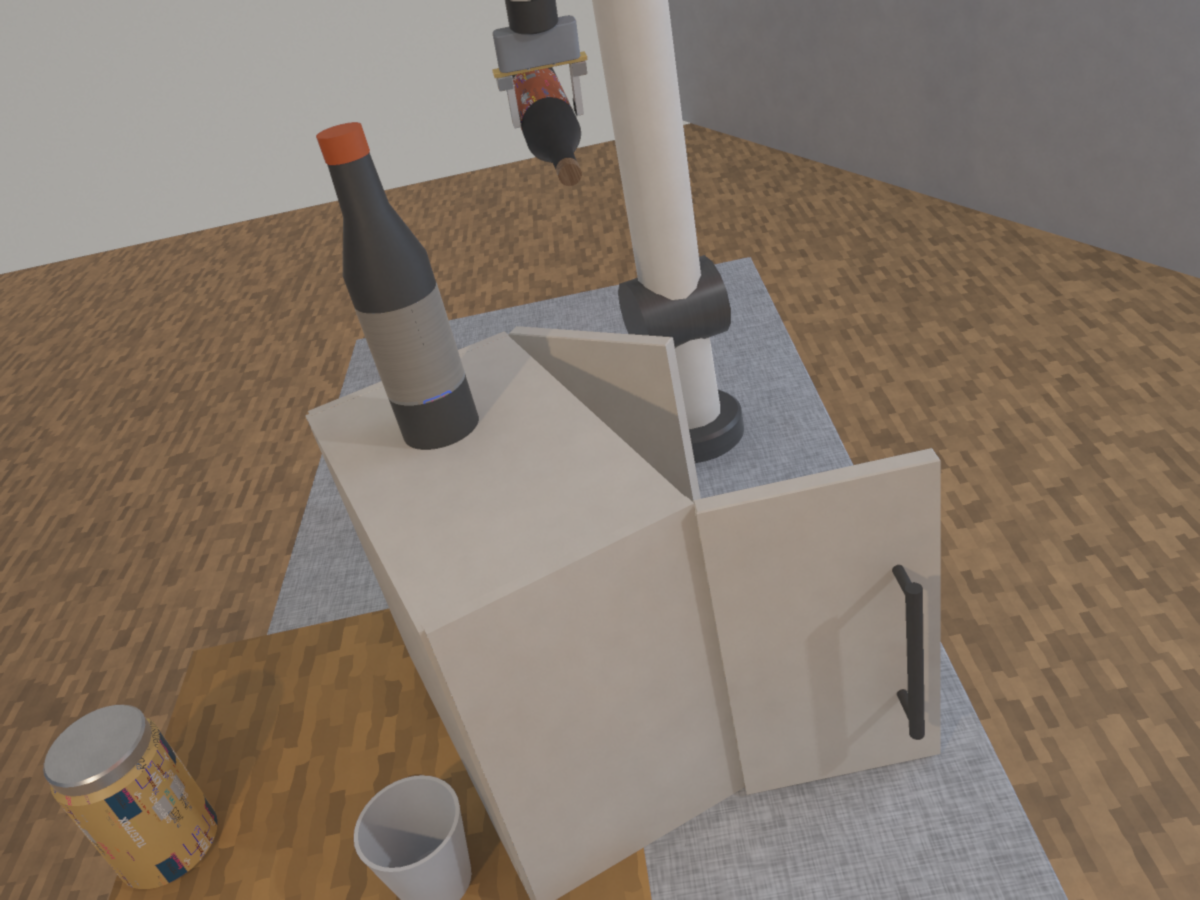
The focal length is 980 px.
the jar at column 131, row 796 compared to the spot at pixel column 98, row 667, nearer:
the jar at column 131, row 796
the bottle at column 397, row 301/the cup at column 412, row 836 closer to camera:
the bottle
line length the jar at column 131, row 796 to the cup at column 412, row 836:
216 mm
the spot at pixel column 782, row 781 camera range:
763 mm
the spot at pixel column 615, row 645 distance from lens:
640 mm
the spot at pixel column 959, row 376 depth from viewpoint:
2717 mm
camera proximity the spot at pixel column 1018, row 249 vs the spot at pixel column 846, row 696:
the spot at pixel column 846, row 696
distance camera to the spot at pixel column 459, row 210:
4656 mm
